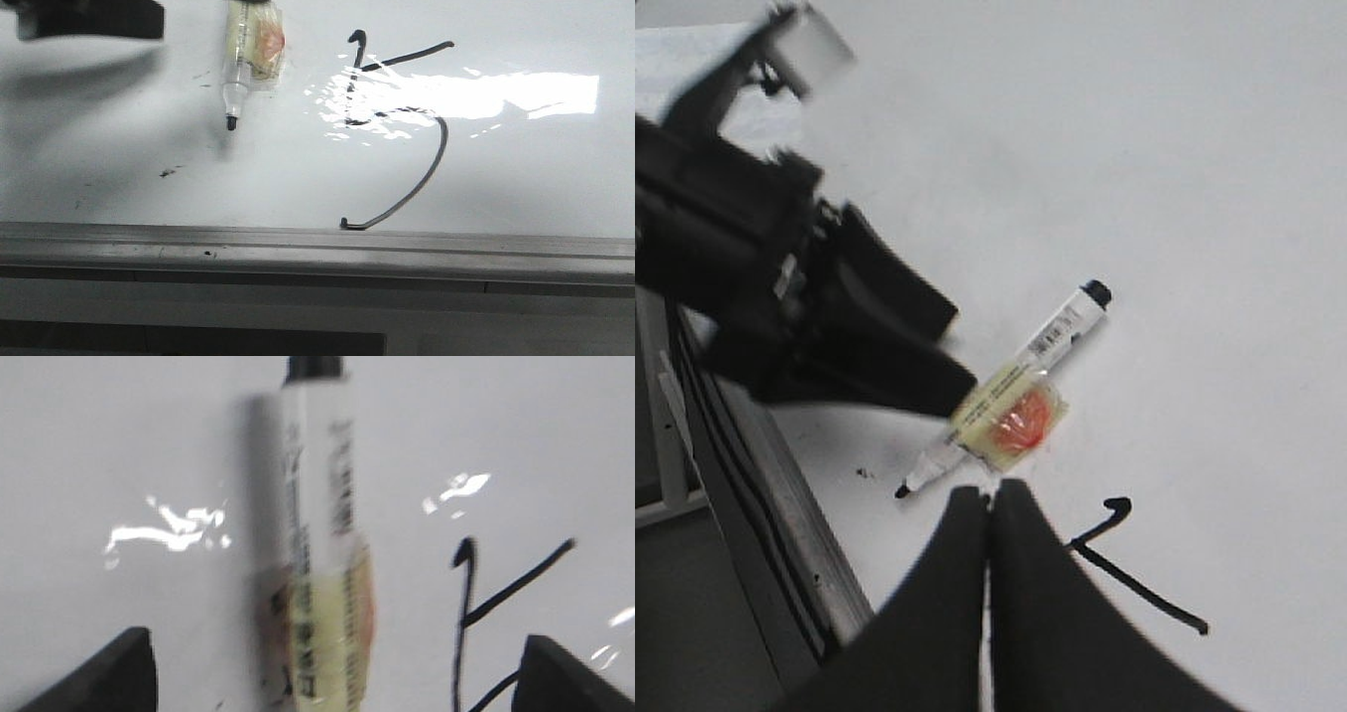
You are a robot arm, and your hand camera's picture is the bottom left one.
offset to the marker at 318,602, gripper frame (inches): left by 0.2 / up by 0.1 / forward by 0.9
